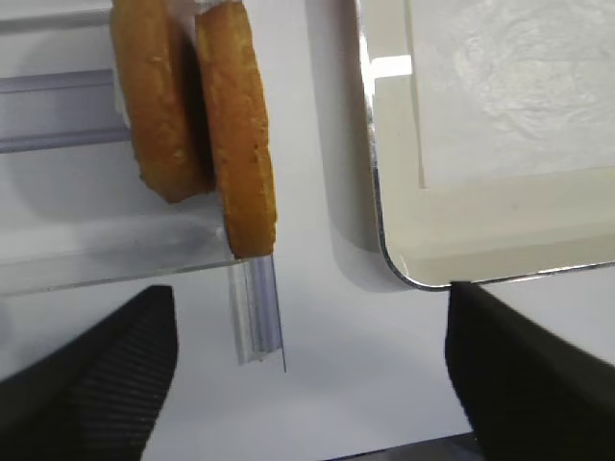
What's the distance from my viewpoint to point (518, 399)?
3.3 inches
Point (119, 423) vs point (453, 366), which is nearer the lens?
point (119, 423)
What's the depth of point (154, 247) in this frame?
9.7 inches
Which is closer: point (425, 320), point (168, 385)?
point (168, 385)
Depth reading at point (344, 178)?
10.1 inches
